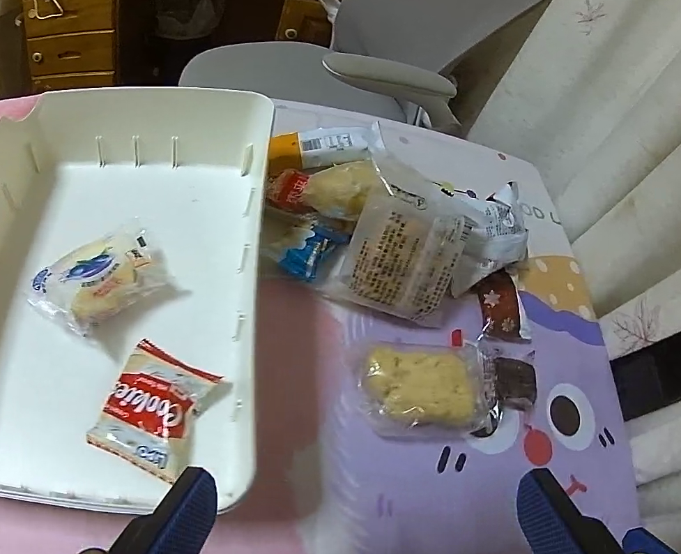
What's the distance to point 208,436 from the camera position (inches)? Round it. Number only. 10
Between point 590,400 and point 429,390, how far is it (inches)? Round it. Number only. 8
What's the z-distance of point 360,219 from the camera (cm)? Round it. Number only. 33
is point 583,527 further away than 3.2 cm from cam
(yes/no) Yes
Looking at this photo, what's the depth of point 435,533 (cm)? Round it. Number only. 26
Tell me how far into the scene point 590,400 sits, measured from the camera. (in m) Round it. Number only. 0.37
